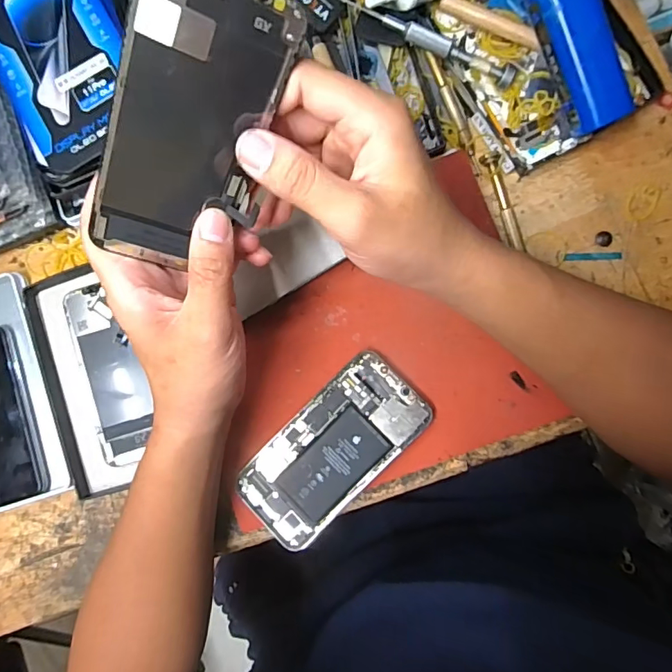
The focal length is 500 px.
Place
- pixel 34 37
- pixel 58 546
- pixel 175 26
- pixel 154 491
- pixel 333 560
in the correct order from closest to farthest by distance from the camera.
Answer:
pixel 175 26 < pixel 154 491 < pixel 34 37 < pixel 58 546 < pixel 333 560

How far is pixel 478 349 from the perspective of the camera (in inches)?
13.98

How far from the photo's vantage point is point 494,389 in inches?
13.93

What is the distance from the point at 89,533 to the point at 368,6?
17.34 inches

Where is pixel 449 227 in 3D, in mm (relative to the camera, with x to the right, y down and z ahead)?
(56, -54, 251)

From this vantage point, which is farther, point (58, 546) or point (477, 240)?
point (58, 546)

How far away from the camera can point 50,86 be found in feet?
1.134

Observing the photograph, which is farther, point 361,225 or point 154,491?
point 154,491

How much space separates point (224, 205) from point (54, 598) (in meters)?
0.345

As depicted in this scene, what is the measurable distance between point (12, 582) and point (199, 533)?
19.5 centimetres

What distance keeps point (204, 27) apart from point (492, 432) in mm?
298

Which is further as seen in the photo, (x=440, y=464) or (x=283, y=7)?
(x=440, y=464)

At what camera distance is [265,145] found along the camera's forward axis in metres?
0.227

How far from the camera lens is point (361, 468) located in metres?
0.354

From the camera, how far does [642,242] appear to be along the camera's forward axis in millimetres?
352

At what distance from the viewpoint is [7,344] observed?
0.394 metres

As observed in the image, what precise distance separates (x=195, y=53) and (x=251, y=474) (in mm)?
271

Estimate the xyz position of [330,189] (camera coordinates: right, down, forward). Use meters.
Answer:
(-0.003, -0.066, 0.226)

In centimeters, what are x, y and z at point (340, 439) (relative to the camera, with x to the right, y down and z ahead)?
(0.3, 7.5, 35.6)

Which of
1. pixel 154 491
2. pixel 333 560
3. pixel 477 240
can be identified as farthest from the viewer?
pixel 333 560

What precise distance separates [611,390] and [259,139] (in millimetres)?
232

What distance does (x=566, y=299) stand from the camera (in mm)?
268

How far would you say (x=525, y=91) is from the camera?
1.191ft
